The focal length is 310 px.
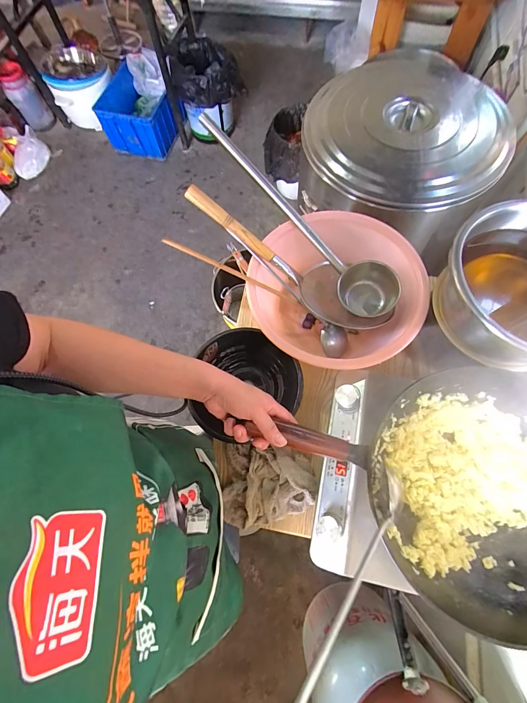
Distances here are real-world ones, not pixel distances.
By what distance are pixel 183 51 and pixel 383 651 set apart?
2.81 meters

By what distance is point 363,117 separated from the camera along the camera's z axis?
92.3 centimetres

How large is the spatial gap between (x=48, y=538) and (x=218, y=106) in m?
2.30

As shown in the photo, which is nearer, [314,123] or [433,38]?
[314,123]

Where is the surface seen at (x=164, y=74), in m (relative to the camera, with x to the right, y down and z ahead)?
(-0.529, -1.483, 1.685)

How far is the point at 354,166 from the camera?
803 millimetres

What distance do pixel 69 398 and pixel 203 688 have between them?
1.43 meters

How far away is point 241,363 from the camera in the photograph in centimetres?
66.2

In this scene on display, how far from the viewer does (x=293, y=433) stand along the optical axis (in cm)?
44.2

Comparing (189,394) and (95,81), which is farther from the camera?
(95,81)

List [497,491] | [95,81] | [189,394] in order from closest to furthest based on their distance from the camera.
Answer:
1. [189,394]
2. [497,491]
3. [95,81]

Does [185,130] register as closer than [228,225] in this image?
No

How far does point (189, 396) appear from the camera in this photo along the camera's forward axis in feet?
1.37

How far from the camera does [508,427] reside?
520 millimetres

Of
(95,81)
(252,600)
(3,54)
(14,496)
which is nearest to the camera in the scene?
(14,496)

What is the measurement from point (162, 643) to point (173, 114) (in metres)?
2.38

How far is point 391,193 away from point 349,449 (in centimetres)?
66.6

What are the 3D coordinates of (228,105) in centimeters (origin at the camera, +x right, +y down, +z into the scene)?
(-21.6, -151.8, 194.2)

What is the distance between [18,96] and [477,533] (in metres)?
2.94

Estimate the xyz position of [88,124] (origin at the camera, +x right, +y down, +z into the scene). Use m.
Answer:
(-1.119, -1.449, 2.009)

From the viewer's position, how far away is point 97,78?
6.450 ft

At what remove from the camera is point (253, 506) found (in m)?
0.57

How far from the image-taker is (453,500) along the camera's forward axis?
1.632 feet
